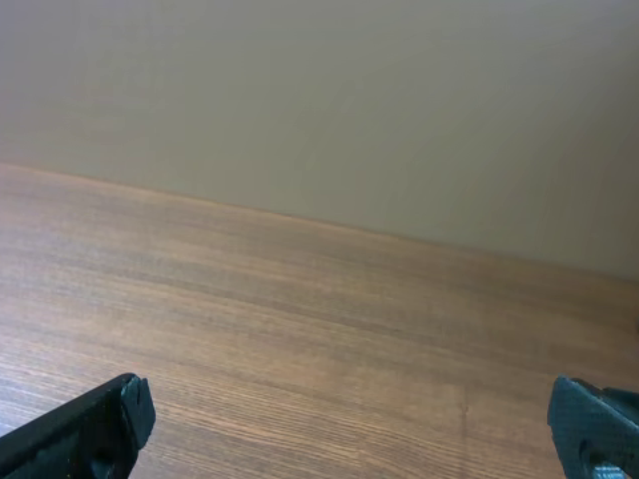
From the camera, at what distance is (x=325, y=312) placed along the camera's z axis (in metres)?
0.45

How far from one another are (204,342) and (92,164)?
0.44 meters

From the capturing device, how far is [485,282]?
53.3 centimetres

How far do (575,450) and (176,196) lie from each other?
0.66 metres

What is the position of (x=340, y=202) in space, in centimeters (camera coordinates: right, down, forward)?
(3.1, -5.3, 63.1)

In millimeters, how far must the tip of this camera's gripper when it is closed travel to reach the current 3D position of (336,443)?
237

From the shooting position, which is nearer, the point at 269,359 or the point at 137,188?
the point at 269,359

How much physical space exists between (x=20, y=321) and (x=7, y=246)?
15.1 centimetres

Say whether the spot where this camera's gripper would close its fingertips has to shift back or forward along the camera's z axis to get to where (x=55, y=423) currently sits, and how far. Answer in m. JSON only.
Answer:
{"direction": "back", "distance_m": 0.024}

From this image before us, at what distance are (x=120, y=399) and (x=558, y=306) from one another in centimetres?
53.2

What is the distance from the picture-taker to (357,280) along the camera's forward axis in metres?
0.51

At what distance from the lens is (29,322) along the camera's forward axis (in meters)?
0.39

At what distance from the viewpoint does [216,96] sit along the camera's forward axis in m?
0.60

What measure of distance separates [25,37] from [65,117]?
0.363ft

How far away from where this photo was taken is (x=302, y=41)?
0.55 metres

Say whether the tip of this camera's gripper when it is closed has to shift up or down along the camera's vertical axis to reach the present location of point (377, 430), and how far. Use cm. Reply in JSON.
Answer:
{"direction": "down", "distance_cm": 10.7}

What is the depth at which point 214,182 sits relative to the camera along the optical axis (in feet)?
2.16

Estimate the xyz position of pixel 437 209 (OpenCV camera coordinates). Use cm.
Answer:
(16.9, -4.3, 60.5)

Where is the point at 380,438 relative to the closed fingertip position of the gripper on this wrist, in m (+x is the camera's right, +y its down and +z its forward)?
(0.037, 0.110, 0.216)

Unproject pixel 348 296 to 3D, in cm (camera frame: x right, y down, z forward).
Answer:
(3.2, 6.2, 47.6)

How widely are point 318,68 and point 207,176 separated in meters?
0.23

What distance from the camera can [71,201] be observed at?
61.7cm

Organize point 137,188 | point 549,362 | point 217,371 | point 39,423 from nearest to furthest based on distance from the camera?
1. point 39,423
2. point 217,371
3. point 549,362
4. point 137,188

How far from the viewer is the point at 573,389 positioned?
0.08m

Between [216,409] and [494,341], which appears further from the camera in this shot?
[494,341]

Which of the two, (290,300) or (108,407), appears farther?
(290,300)

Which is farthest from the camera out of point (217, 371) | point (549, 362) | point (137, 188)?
point (137, 188)
